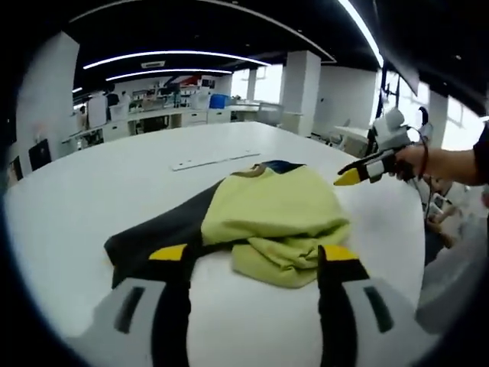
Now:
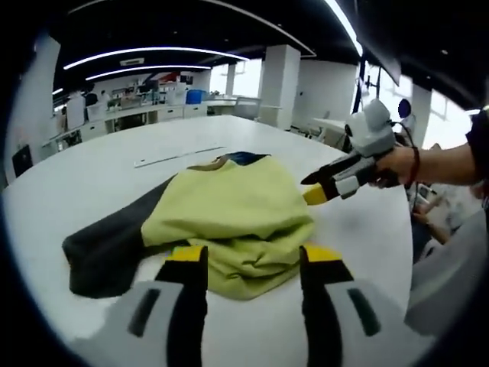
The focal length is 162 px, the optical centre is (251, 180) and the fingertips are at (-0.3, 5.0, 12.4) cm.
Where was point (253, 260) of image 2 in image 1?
[305, 253]
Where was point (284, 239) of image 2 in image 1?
[326, 238]
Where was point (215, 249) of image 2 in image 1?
[274, 246]
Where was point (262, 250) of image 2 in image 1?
[312, 245]
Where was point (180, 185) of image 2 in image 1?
[228, 189]
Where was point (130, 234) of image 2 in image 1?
[188, 234]
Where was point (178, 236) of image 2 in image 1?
[237, 235]
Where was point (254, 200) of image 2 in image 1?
[302, 205]
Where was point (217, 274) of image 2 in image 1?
[274, 267]
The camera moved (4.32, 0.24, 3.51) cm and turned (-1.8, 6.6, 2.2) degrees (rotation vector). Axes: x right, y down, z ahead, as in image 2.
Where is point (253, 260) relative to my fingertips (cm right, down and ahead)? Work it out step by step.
Same point in image 1: (305, 253)
Lens distortion: too large to triangulate
Depth by eye: about 13.5 cm
Right of the camera: about 0.1 cm
Down from the camera: about 7.3 cm
From the fingertips = (right, down, depth) - fingertips = (0.1, 7.3, 13.5) - (-0.3, 5.0, 12.4) = (0.4, 2.3, 1.1) cm
Between the fingers? no
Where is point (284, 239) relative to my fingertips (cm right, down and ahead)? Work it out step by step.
Same point in image 1: (326, 238)
Lens distortion: too large to triangulate
Depth by eye: about 15.1 cm
Right of the camera: about 3.3 cm
Down from the camera: about 5.9 cm
From the fingertips = (right, down, depth) - fingertips = (3.3, 5.9, 15.1) - (-0.3, 5.0, 12.4) = (3.6, 0.9, 2.7) cm
Between the fingers? no
